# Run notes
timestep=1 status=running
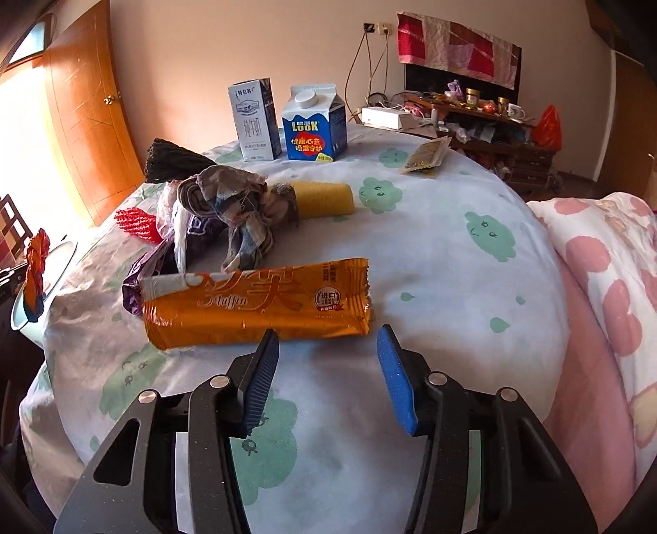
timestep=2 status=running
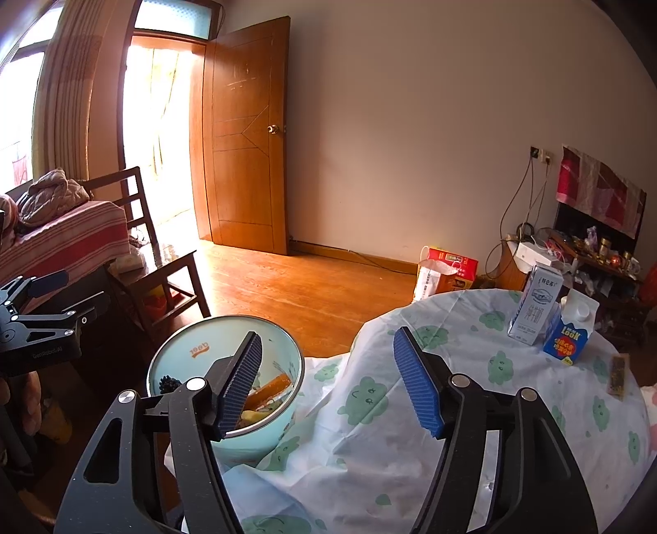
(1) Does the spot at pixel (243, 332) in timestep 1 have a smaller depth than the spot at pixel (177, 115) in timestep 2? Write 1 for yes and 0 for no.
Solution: 1
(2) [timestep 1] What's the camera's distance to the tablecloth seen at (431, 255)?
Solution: ~17.7 centimetres
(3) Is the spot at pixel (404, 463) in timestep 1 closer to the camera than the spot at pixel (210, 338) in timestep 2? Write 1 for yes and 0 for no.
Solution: 1
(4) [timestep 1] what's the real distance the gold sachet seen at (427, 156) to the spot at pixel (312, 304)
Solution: ~24.9 centimetres
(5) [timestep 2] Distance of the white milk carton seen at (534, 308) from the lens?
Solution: ~29.6 centimetres
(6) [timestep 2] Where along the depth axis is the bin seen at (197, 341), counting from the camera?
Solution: ~37.2 centimetres
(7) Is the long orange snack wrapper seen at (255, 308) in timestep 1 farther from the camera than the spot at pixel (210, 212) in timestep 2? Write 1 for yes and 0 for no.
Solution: 0
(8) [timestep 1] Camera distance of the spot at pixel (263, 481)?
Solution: ~8.0 centimetres
